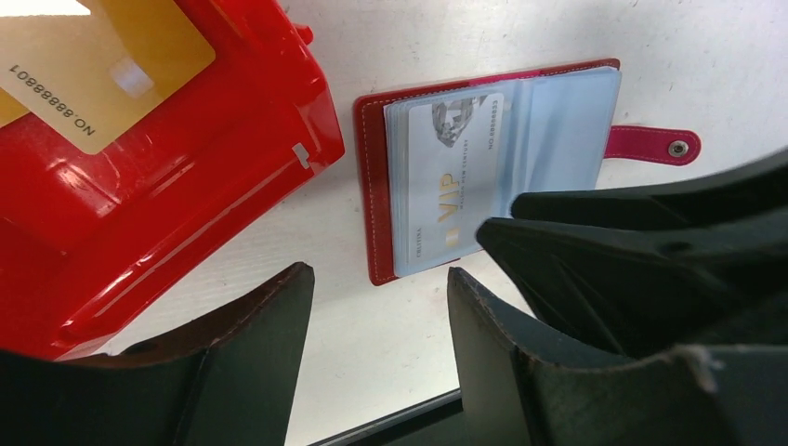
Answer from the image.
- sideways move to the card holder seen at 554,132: Right by 3.7 inches
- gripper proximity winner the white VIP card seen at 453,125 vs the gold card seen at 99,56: The white VIP card
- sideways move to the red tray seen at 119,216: Left by 3.8 inches
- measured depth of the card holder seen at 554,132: 8.8 inches
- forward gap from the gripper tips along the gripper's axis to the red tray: 0.6 inches
